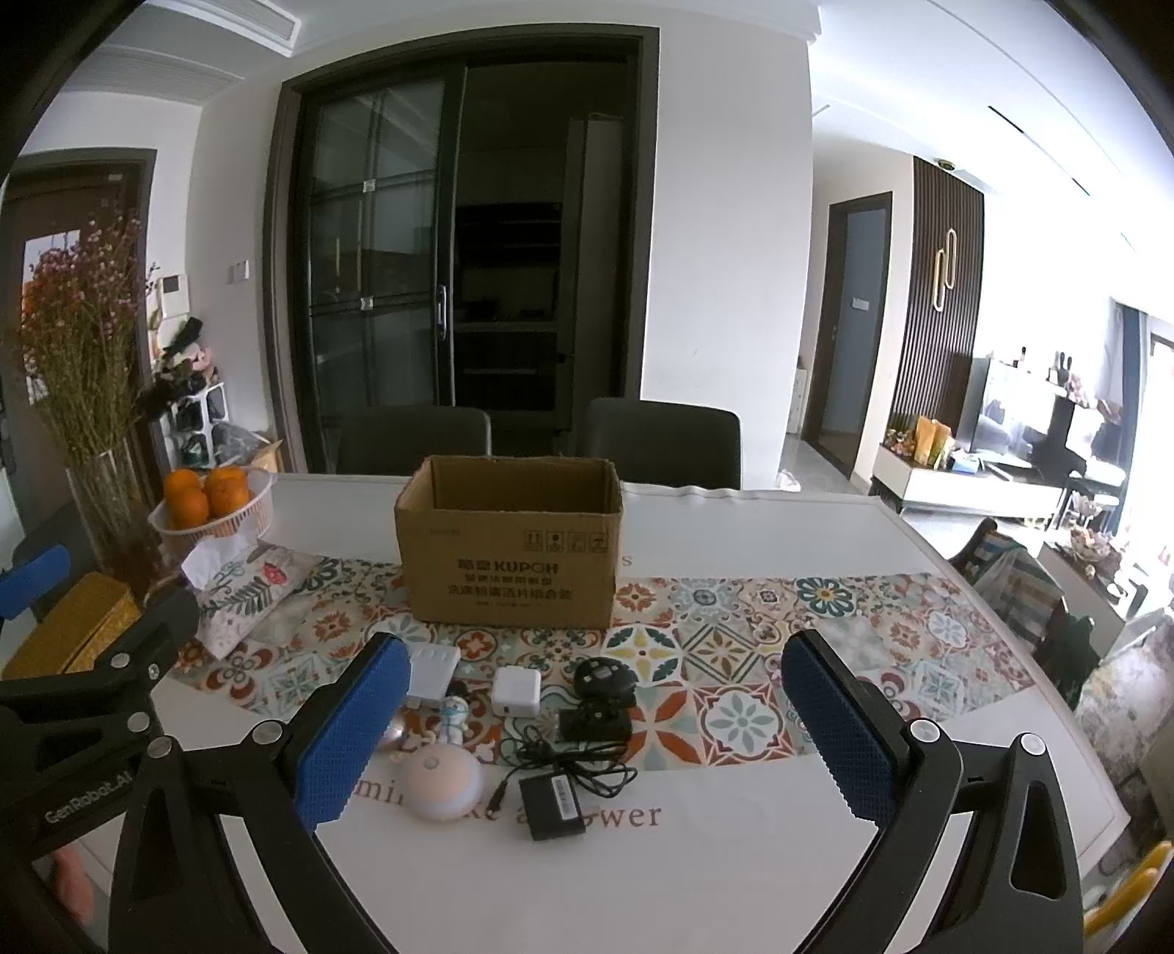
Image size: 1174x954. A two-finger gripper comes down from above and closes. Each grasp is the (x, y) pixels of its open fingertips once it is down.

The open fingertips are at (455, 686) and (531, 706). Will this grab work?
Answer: No

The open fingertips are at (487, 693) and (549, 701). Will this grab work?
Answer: Yes

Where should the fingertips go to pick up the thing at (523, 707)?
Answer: [[486, 696], [550, 700]]

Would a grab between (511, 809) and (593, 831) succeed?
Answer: Yes

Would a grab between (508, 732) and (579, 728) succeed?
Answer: No

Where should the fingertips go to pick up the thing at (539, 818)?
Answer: [[510, 813], [591, 809]]

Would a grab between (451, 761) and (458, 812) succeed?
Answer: No

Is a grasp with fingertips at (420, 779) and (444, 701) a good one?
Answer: No

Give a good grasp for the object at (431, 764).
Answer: [[395, 802], [491, 768]]

